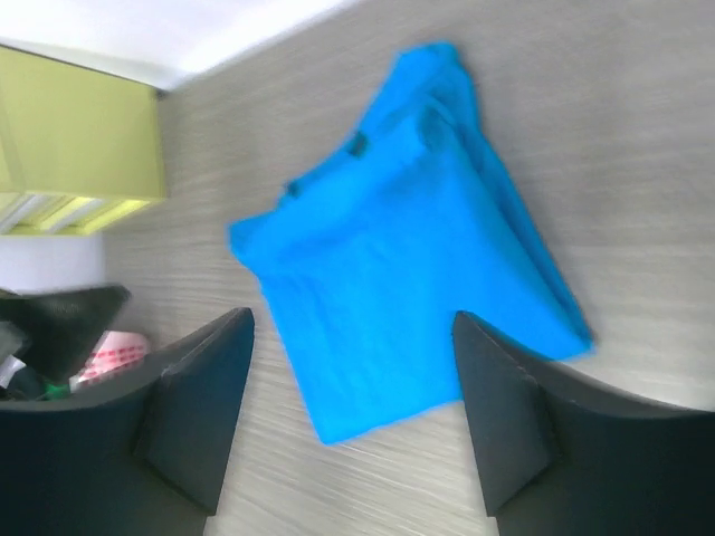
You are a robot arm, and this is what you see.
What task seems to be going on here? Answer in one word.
Folding
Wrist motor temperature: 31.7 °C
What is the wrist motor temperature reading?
31.7 °C
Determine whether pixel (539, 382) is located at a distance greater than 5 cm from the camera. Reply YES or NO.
YES.
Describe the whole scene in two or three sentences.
A bright blue piece of fabric is spread on a greyish-brown, wood-look surface, with some of its edges folded or rumpled. Two dark gripper fingers reach in from the bottom of the view. On the left are a yellow-green box-like object, a dark object and a small red-and-white patterned item.
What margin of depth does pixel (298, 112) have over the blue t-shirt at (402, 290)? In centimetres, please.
by 8.9 cm
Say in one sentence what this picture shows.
A bright blue cloth lies partly folded on a greyish wood-look surface, with two dark gripper fingers in front of it.
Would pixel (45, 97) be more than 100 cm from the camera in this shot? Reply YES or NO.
NO.
